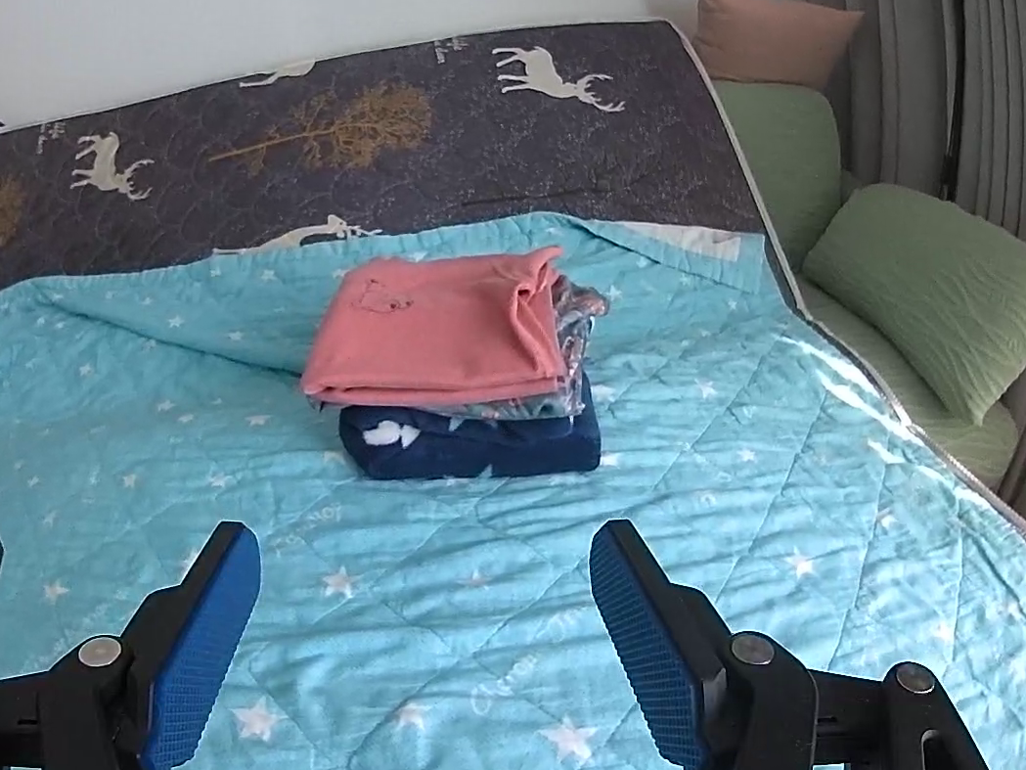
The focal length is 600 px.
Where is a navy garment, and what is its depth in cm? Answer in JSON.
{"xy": [409, 443], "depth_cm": 46.4}
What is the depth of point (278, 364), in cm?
81.0
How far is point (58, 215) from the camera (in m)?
1.109
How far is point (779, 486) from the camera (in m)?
0.444
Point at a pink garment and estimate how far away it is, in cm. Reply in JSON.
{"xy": [468, 328], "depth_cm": 43.2}
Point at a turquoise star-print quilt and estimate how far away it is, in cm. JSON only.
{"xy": [424, 765], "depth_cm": 25.2}
